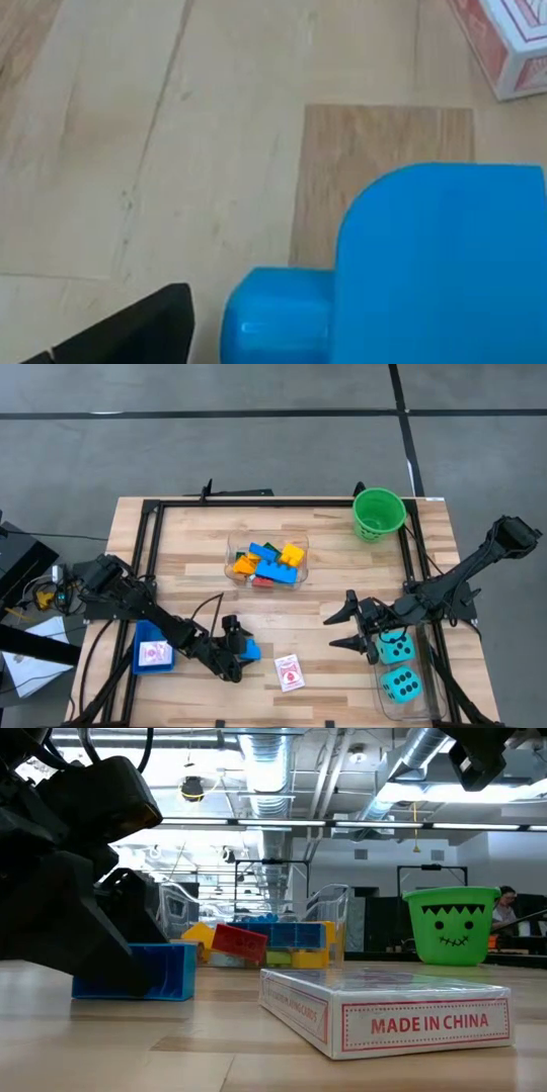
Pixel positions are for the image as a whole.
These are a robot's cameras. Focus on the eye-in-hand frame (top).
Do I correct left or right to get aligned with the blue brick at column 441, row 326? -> right
